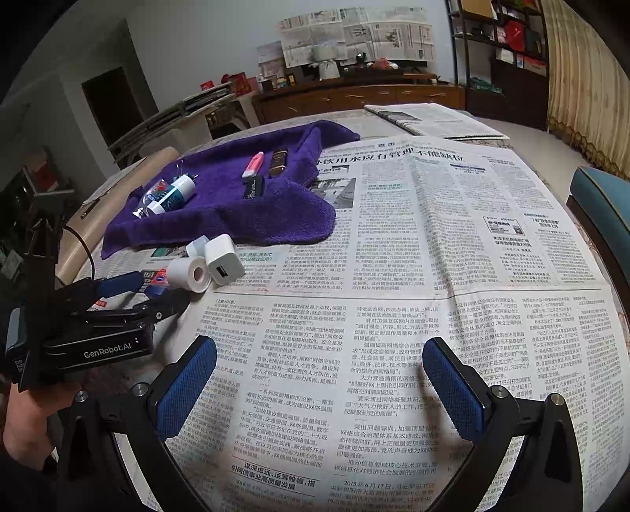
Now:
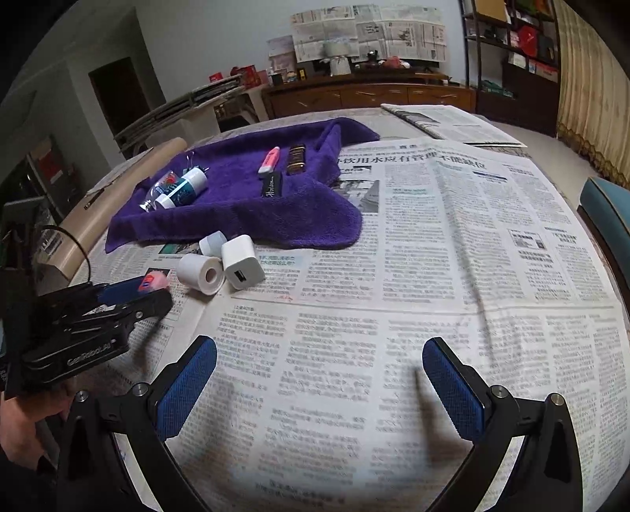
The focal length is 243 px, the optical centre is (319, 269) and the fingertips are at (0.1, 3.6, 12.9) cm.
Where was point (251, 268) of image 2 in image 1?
[231, 264]
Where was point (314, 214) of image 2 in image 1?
[289, 212]
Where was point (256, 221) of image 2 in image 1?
[237, 222]
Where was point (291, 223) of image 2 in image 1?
[269, 221]
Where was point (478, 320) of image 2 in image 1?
[448, 305]
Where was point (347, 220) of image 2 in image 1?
[321, 216]
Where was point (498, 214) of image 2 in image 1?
[473, 203]
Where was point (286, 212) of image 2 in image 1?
[265, 212]
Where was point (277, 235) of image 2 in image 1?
[256, 234]
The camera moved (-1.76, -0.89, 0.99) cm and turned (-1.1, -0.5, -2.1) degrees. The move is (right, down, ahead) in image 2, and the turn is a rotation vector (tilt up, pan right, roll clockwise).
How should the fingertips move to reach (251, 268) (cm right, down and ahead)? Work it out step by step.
Same point in image 1: (231, 264)
Lens distortion: too large to triangulate
Depth by eye ≈ 16.6 cm
Right of the camera ≈ -4.8 cm
Down from the camera ≈ -0.1 cm
From the fingertips = (right, down, depth) − fingertips = (-4.8, -0.1, 16.6) − (0.1, 3.6, 12.9) = (-4.9, -3.7, 3.7) cm
Would the fingertips close on that exact spot? no
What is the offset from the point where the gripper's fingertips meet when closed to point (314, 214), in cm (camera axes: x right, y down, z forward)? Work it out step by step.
Same point in image 1: (289, 212)
Lens distortion: small
Without the rotation = (289, 212) rotated by (1.1, 0.5, 2.1) degrees = (293, 206)
Parallax in x = 293 − 314 = -21 px
Pixels from centre = 293 − 319 = -26 px
Depth = (focal length × move right − pixels from centre × move ahead) / parallax = (243 × (-1.76) − (-26) × 0.99) / (-21) = (-427.68 − (-25.74)) / (-21) = -401.94 / (-21) = 19.1 cm
Right of the camera = (x − centre x) × depth / focal length = (314 − 319) × 19.1 / 243 = -0.4 cm
Down from the camera = (y − centre y) × depth / focal length = (214 − 269) × 19.1 / 243 = -4.3 cm
From the fingertips = (right, down, depth) − fingertips = (-0.4, -4.3, 19.1) − (0.1, 3.6, 12.9) = (-0.5, -7.9, 6.2) cm
Would the fingertips close on that exact spot? no
